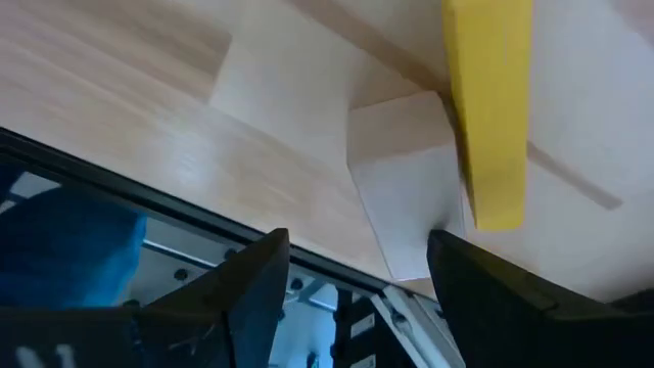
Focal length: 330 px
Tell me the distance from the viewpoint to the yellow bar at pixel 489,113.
7.2 cm.
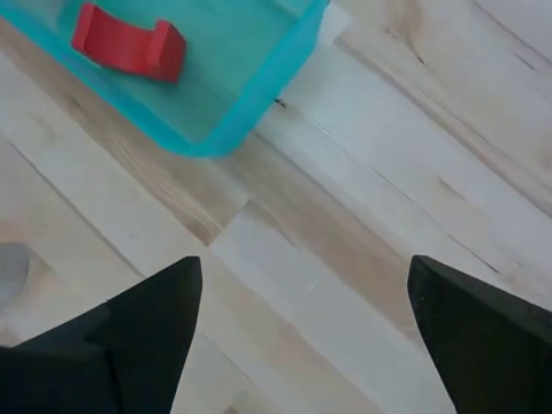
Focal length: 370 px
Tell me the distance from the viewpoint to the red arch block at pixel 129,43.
23.8 cm.
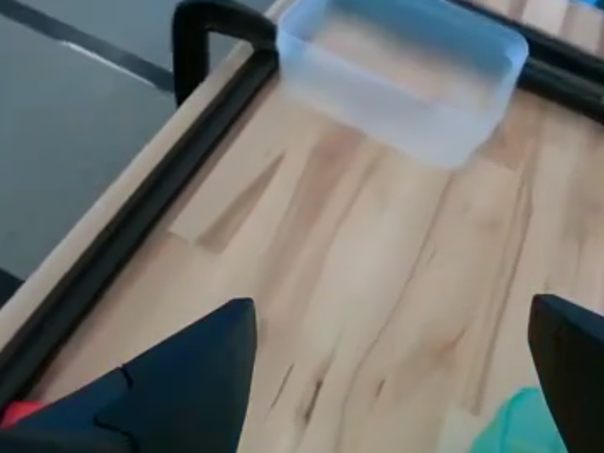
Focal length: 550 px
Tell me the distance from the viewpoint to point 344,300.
37.5 cm.
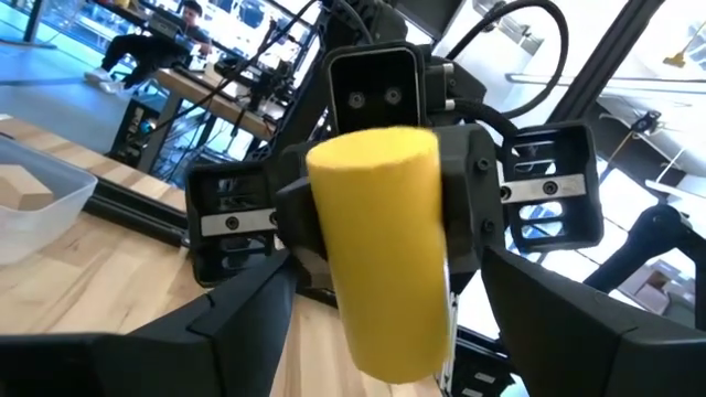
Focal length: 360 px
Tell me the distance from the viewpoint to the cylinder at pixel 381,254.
7.7 cm.
